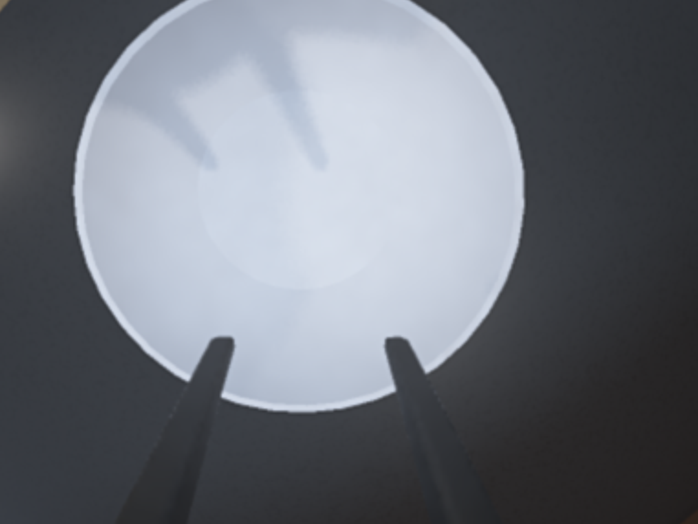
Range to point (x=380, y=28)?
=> 0.109 metres.
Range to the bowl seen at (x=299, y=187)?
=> 0.149 metres.
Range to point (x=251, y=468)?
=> 0.205 metres.
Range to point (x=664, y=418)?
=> 0.229 metres.
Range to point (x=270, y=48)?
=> 0.120 metres.
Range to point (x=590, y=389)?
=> 0.205 metres.
